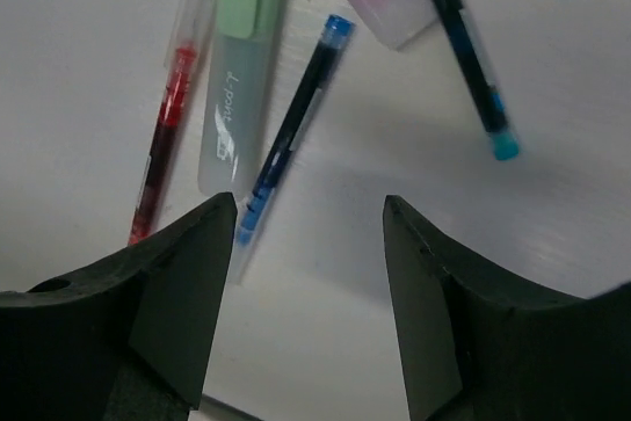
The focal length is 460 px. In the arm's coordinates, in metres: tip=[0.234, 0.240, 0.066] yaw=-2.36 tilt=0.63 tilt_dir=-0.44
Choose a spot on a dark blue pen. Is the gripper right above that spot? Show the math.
Dark blue pen: pixel (291, 128)
Where the gripper would land: (340, 160)
Gap right in the image: about -0.019 m
Gap up in the image: about 0.013 m
Image right, in the arm's axes = (cos(yaw), sin(yaw)) = (cos(-2.36), sin(-2.36)) = (-0.710, -0.704)
Image up, in the arm's axes = (-sin(yaw), cos(yaw)) = (0.704, -0.710)
Move = gap right * image right + gap up * image up = -0.019 * (-0.710, -0.704) + 0.013 * (0.704, -0.710) = (0.023, 0.004) m
Target = tip + move = (0.234, 0.240) + (0.023, 0.004) = (0.257, 0.244) m
Distance to move = sqrt(0.023^2 + 0.004^2) = 0.023 m
Lined up (within 0.02 m)? 0.023 >= 0.02, so no
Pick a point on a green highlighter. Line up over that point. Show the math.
Green highlighter: pixel (239, 46)
Where the gripper would land: (340, 160)
Gap right in the image: about -0.038 m
Gap up in the image: about 0.048 m
Image right, in the arm's axes = (cos(yaw), sin(yaw)) = (cos(-2.36), sin(-2.36)) = (-0.710, -0.704)
Image up, in the arm's axes = (-sin(yaw), cos(yaw)) = (0.704, -0.710)
Move = gap right * image right + gap up * image up = -0.038 * (-0.710, -0.704) + 0.048 * (0.704, -0.710) = (0.061, -0.007) m
Target = tip + move = (0.234, 0.240) + (0.061, -0.007) = (0.295, 0.233) m
Distance to move = sqrt(0.061^2 + (-0.007)^2) = 0.061 m
Lined up before the move (within 0.02 m)? 0.061 >= 0.02, so no
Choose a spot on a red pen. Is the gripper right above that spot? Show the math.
Red pen: pixel (164, 145)
Where the gripper would land: (340, 160)
Gap right in the image: about -0.081 m
Gap up in the image: about 0.003 m
Image right, in the arm's axes = (cos(yaw), sin(yaw)) = (cos(-2.36), sin(-2.36)) = (-0.710, -0.704)
Image up, in the arm's axes = (-sin(yaw), cos(yaw)) = (0.704, -0.710)
Move = gap right * image right + gap up * image up = -0.081 * (-0.710, -0.704) + 0.003 * (0.704, -0.710) = (0.060, 0.055) m
Target = tip + move = (0.234, 0.240) + (0.060, 0.055) = (0.294, 0.295) m
Distance to move = sqrt(0.060^2 + 0.055^2) = 0.081 m
Lined up (within 0.02 m)? 0.081 >= 0.02, so no
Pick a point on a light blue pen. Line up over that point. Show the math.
Light blue pen: pixel (454, 12)
Where the gripper would land: (340, 160)
Gap right in the image: about 0.043 m
Gap up in the image: about 0.060 m
Image right, in the arm's axes = (cos(yaw), sin(yaw)) = (cos(-2.36), sin(-2.36)) = (-0.710, -0.704)
Image up, in the arm's axes = (-sin(yaw), cos(yaw)) = (0.704, -0.710)
Move = gap right * image right + gap up * image up = 0.043 * (-0.710, -0.704) + 0.060 * (0.704, -0.710) = (0.012, -0.073) m
Target = tip + move = (0.234, 0.240) + (0.012, -0.073) = (0.246, 0.167) m
Distance to move = sqrt(0.012^2 + (-0.073)^2) = 0.074 m
Lined up before the move (within 0.02 m)? 0.074 >= 0.02, so no
